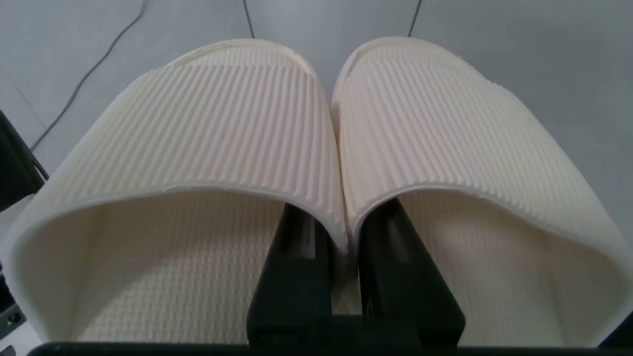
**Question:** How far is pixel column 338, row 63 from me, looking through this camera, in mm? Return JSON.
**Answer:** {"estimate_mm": 420}

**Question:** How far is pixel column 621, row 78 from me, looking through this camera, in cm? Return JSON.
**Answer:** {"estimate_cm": 20.1}

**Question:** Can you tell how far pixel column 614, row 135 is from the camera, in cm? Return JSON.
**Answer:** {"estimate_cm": 22.4}

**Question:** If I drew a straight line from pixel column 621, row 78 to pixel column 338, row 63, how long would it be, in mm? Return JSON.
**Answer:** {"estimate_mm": 286}

